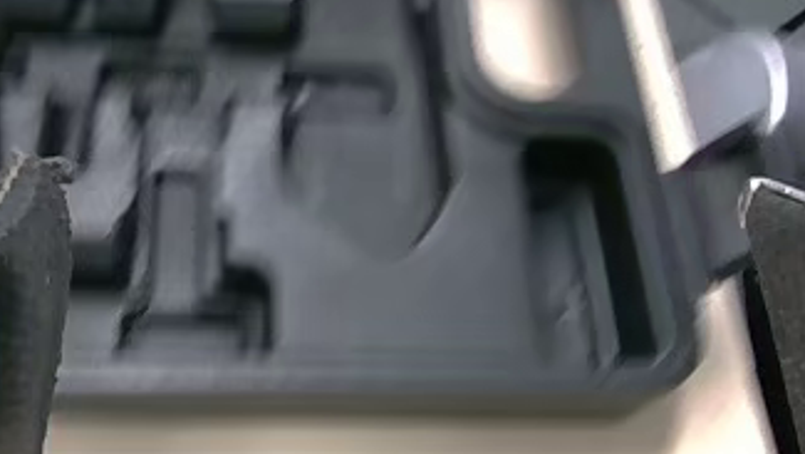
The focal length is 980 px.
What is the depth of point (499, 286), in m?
0.226
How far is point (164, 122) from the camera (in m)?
0.241
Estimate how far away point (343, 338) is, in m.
0.211
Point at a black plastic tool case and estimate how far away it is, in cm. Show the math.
Pixel: (318, 214)
Endpoints: (10, 37), (624, 45)
Size in pixels = sqrt((624 - 10)**2 + (45 - 37)**2) = 614 px
True size ~ 15.8 cm
Depth = focal length * true size / size in pixels = 980 * 15.8 / 614 = 25.2 cm
